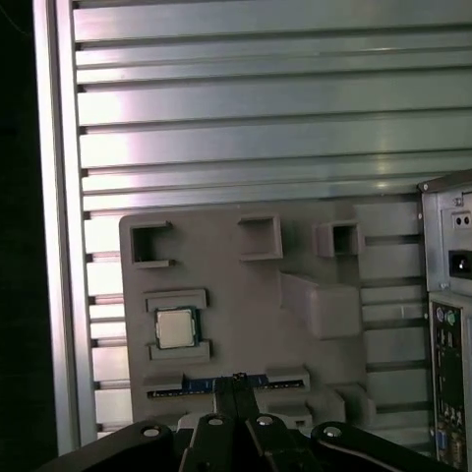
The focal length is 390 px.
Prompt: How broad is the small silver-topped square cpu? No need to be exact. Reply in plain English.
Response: Around 3 cm, I'd say.

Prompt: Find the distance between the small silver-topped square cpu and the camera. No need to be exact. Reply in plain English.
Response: 35 cm or so.

